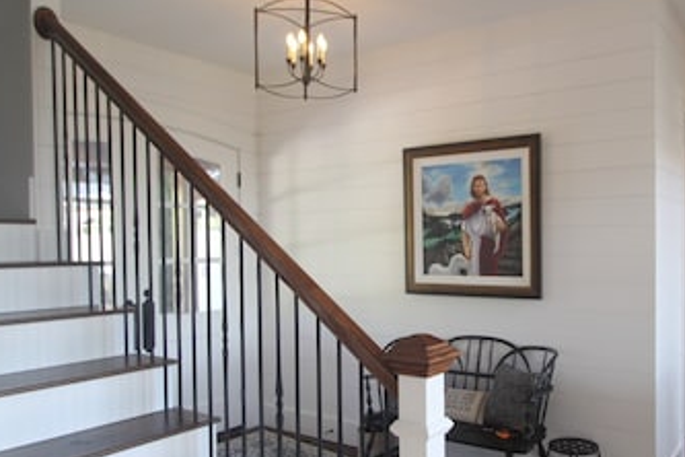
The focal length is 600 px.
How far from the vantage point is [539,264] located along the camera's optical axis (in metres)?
3.57

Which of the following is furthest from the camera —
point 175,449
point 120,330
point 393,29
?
point 393,29

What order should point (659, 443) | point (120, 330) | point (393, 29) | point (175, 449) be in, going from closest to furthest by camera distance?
point (175, 449) → point (120, 330) → point (659, 443) → point (393, 29)

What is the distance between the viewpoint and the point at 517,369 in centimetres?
356

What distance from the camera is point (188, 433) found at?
7.26ft

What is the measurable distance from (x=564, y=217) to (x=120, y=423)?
8.51 ft

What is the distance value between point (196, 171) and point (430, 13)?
2.20 meters

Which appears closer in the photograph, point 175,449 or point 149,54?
point 175,449

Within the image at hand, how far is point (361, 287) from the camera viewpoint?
4.60 meters

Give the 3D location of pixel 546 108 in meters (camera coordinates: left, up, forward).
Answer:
(-1.27, 0.74, 3.57)

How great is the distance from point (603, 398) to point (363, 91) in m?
2.77

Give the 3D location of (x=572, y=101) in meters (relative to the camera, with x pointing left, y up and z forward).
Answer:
(-1.40, 0.76, 3.46)

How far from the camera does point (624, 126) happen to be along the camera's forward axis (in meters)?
3.24

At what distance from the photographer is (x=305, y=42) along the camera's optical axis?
300 centimetres

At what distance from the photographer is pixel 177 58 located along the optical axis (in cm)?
489

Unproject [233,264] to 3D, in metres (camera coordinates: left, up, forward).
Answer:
(0.88, -0.31, 5.25)

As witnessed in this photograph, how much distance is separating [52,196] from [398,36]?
2370mm

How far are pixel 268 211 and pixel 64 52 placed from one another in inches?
99.1

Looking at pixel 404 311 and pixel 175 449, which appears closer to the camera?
pixel 175 449

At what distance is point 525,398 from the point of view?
3.28 m

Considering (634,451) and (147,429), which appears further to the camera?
(634,451)

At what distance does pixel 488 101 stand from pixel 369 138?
41.0 inches

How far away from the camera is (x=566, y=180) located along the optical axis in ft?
11.4
